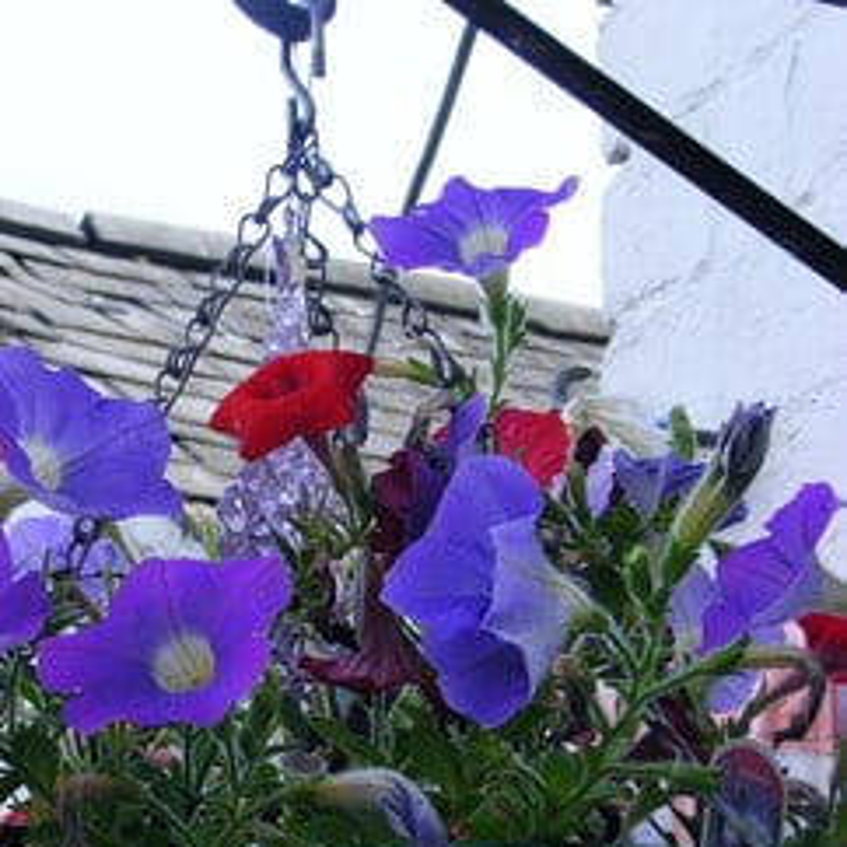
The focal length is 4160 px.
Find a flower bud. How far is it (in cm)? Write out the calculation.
Location: (719, 484)
Edges: (666, 582), (764, 404)
Size in pixels = sqrt((764 - 666)^2 + (582 - 404)^2) = 203 px
Physical size: about 5.9 cm
Distance from the camera = focal length * physical size / size in pixels = 4160 * 5.9 / 203 = 120.9 cm
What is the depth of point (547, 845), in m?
1.150
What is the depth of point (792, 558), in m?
1.204
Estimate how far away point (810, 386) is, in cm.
191.2
